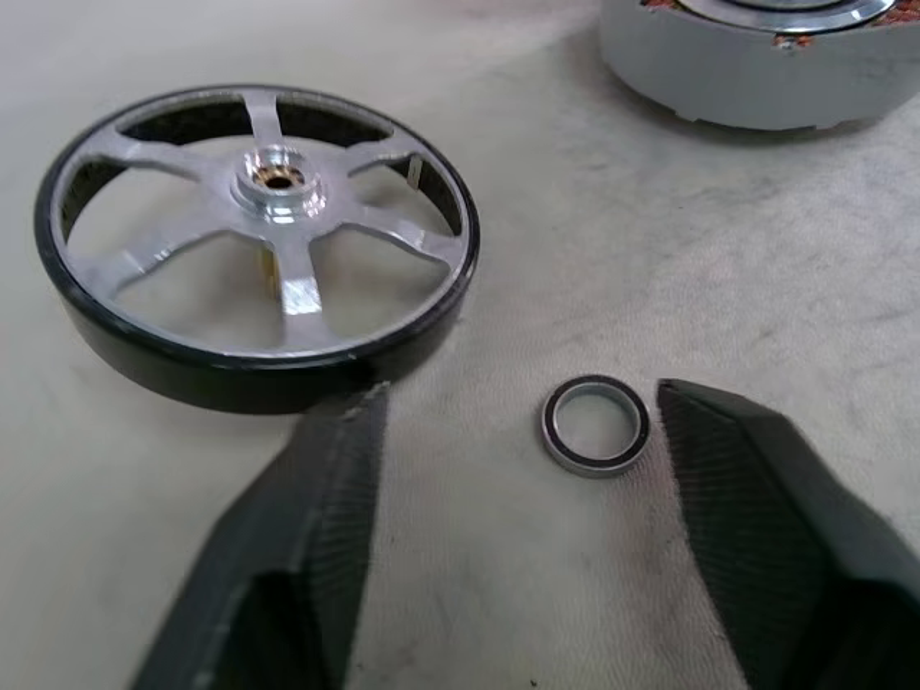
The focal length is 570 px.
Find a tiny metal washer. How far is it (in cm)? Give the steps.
Location: (592, 384)
Opposite edges: (541, 426), (649, 426)
Span in pixels = 649 - 541 = 108 px
True span ≈ 2.1 cm
Distance = focal length * true span / span in pixels = 570 * 2.1 / 108 = 11.1 cm
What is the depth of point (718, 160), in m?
0.155
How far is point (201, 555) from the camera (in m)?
0.065
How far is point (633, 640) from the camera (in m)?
0.093
